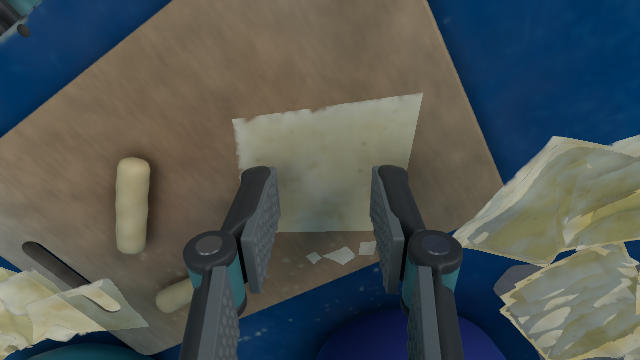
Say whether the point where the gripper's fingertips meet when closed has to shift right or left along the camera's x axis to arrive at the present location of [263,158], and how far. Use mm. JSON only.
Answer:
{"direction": "left", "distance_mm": 26}

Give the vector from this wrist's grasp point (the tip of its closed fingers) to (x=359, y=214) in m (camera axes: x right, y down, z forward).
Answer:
(0.017, 0.004, 0.033)

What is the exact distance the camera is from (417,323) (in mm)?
85

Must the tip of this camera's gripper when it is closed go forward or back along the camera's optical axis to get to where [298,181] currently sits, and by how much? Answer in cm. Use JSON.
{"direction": "forward", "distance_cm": 2.4}

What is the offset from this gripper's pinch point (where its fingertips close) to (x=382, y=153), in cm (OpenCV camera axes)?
(2.5, -2.3, 1.6)

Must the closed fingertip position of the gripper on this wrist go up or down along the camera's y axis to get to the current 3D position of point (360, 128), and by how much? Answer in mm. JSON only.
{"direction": "up", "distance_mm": 33}

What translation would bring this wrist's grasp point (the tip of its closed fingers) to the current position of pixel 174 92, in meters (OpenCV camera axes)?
(-0.059, -0.046, 0.004)

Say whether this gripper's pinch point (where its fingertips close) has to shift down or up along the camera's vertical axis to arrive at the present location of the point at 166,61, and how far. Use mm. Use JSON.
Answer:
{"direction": "up", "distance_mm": 56}

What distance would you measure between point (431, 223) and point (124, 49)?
148 mm

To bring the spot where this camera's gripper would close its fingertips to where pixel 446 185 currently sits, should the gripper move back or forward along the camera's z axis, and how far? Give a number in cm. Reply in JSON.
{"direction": "forward", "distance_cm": 2.4}

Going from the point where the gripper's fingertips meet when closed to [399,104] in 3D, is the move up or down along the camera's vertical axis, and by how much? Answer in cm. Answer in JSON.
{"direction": "up", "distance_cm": 4.2}

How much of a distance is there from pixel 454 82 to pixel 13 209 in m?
0.209

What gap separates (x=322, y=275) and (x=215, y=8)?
134 millimetres

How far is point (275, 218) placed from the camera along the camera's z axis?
0.141 metres

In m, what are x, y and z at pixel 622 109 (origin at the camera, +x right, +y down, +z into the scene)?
(0.125, -0.029, 0.148)

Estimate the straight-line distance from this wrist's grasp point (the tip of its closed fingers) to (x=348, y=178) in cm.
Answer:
2.8

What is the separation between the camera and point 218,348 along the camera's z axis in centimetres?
7.9

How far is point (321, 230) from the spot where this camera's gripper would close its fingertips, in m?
0.040

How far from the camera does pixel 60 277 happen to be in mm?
198

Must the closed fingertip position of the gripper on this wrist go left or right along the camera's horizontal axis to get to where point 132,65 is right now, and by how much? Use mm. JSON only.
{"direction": "left", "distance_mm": 72}
